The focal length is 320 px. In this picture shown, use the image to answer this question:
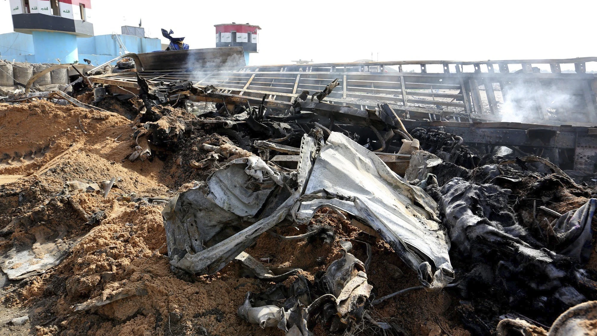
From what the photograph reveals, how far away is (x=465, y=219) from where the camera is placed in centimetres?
265

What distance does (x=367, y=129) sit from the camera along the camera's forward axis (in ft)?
23.6

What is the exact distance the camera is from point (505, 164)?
163 inches

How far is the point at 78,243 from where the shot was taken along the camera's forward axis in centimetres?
369

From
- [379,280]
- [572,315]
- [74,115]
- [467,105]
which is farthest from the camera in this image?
[467,105]

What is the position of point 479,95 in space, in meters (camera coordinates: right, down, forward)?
(5.16, -2.07, 9.05)

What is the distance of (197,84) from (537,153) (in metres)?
10.5

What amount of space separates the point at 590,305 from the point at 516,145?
19.5 feet

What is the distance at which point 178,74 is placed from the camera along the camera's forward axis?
12148 millimetres

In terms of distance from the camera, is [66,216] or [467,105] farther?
[467,105]

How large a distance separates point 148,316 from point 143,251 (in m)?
0.88

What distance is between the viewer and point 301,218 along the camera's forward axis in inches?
98.4

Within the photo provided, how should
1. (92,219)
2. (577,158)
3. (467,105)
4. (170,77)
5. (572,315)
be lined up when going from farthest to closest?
1. (170,77)
2. (467,105)
3. (577,158)
4. (92,219)
5. (572,315)

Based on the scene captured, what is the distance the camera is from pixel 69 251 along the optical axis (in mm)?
3633

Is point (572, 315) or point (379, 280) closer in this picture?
point (572, 315)

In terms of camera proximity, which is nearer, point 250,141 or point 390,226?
point 390,226

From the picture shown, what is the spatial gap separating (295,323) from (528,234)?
6.59 feet

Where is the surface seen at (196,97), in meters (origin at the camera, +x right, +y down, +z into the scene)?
(-2.96, -2.03, 9.20)

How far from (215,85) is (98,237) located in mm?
9609

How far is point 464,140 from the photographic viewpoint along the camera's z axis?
22.4 feet

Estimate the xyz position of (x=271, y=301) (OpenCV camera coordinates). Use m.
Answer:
(-0.23, 1.13, 2.68)

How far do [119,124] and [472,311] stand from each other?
25.8 feet

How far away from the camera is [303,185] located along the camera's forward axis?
2635 mm
